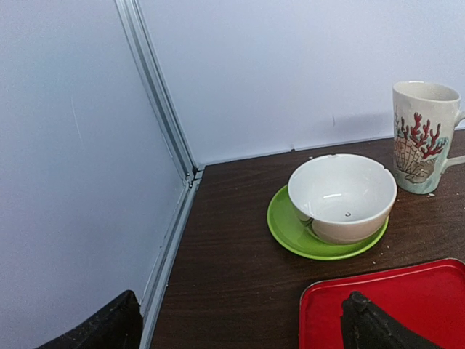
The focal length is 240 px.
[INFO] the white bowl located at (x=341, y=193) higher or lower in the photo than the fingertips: higher
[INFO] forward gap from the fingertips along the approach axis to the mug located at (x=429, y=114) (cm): 16.2
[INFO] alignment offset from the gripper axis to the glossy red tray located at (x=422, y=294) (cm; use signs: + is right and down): 17.7, 8.5
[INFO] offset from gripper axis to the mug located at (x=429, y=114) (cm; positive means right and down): 21.1, -6.9
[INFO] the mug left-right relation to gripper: right
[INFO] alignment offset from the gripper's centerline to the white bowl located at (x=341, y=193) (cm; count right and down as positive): 12.6, 4.5
